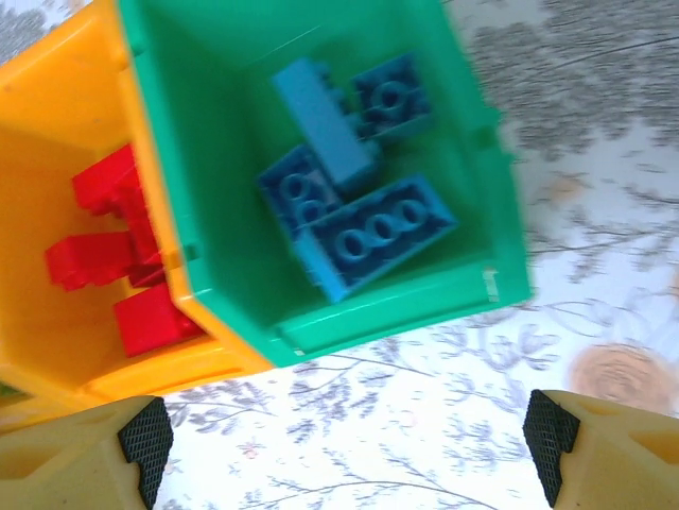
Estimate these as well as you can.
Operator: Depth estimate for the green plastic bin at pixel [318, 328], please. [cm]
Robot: 18.1 cm
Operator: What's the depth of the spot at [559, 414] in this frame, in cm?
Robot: 8.0 cm
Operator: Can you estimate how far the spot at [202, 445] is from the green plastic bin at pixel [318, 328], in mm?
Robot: 133 mm
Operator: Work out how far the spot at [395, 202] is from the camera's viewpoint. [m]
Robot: 0.185 m
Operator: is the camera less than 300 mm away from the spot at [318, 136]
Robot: yes
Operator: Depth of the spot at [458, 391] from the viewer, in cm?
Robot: 20.3 cm
